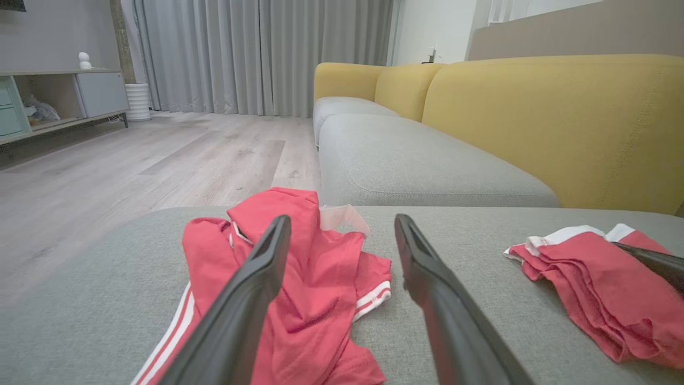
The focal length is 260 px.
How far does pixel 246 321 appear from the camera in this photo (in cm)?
6.3

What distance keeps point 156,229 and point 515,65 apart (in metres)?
1.153

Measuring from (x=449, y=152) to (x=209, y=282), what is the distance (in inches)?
30.01

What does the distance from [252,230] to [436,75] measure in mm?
1567

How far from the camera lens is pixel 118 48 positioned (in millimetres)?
2389

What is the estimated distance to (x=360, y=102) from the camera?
7.203ft

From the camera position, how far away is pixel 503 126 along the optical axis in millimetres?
907

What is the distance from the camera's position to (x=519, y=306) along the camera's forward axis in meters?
0.226

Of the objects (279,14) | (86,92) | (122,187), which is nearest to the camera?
(122,187)

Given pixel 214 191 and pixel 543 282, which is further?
pixel 214 191

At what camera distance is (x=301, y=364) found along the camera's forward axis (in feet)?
0.486

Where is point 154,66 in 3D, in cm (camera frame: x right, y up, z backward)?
(-226.1, 165.5, -302.9)

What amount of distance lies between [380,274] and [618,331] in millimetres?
186

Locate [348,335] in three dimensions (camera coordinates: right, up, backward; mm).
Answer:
(4, -90, -178)

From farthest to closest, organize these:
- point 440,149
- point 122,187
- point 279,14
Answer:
point 279,14
point 122,187
point 440,149

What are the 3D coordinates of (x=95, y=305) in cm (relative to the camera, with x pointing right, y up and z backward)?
(-21.4, -8.7, -21.5)

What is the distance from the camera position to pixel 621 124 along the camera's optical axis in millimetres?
556

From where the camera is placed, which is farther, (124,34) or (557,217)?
(124,34)

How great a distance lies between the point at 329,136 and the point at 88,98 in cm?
206.1

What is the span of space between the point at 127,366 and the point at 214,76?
3739 millimetres

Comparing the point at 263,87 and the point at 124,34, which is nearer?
the point at 124,34

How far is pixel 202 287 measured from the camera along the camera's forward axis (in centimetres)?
19.0

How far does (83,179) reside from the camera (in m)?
1.304
